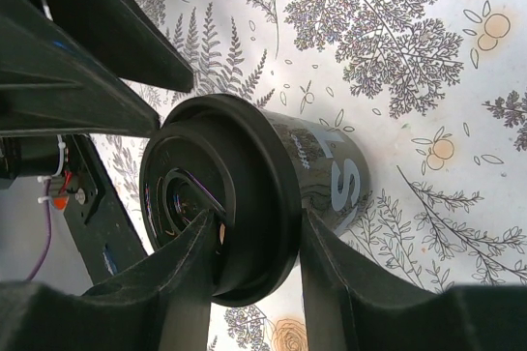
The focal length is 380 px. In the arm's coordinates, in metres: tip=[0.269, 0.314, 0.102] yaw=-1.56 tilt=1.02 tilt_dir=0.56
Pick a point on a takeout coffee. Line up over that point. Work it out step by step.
Takeout coffee: pixel (333, 178)
Spot straight below the gripper: (349, 199)
Error right in the image: about 0.007 m (measured parallel to the ground, though from here the point appears left of the landing spot)
Error up in the image: about 0.014 m
Image right, in the arm's axes = (cos(yaw), sin(yaw)) = (cos(-1.56), sin(-1.56)) = (0.011, -1.000)
Image up, in the arm's axes = (-sin(yaw), cos(yaw)) = (1.000, 0.011)
Move = error right * image right + error up * image up = 0.007 * (0.011, -1.000) + 0.014 * (1.000, 0.011) = (0.014, -0.007) m
Target = tip + move = (0.269, 0.314) + (0.014, -0.007) = (0.283, 0.307) m
Length of the move = sqrt(0.014^2 + (-0.007)^2) = 0.016 m
Lined up already (within 0.02 m)? 0.016 < 0.02, so yes
